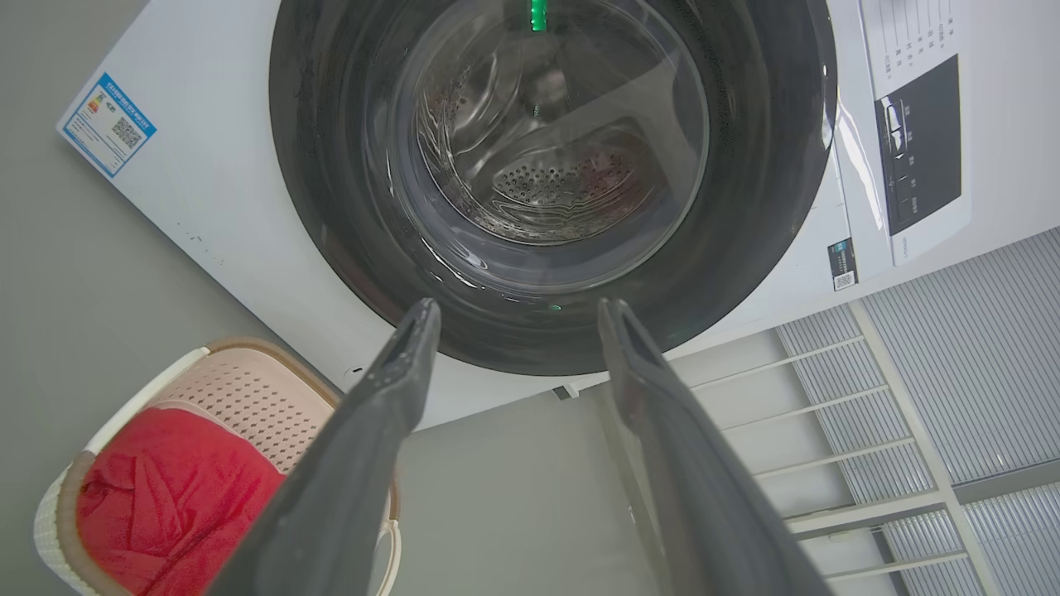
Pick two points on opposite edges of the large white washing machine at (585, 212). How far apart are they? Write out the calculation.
Real size ~ 100.3 cm
Edges: (143, 212), (971, 212)
Size in the image = 971 - 143 = 828 px
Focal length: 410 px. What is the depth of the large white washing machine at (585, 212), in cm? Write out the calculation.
Depth = focal length * real size / size in the image = 410 * 100.3 / 828 = 49.7 cm
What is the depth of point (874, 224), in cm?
43.3
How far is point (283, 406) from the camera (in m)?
0.490
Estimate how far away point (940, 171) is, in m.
0.412
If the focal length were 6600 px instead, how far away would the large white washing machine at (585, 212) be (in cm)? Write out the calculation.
Depth = focal length * real size / size in the image = 6600 * 100.3 / 828 = 799.5 cm
